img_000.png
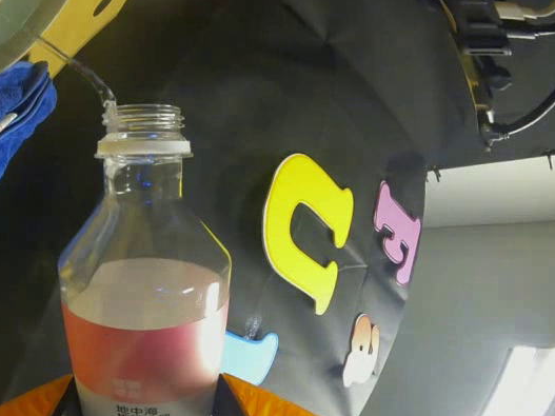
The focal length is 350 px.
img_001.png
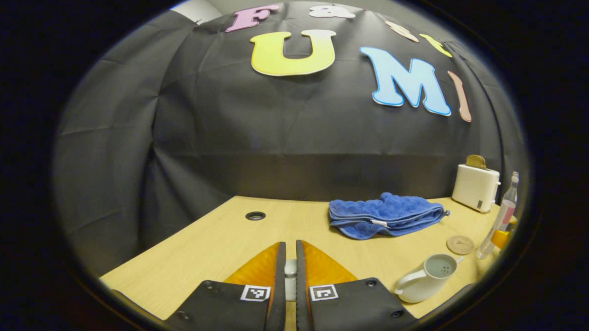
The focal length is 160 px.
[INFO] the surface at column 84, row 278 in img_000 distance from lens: 83 mm.
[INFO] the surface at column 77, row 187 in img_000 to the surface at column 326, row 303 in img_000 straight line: 631 mm.
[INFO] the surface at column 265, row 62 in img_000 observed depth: 610 mm.
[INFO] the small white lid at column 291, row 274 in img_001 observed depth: 80 mm.
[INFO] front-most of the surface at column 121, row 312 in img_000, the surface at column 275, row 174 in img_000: The surface at column 121, row 312 in img_000.
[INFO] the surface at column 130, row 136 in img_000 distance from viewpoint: 91 mm.
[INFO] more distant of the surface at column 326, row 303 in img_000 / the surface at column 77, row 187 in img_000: The surface at column 326, row 303 in img_000.
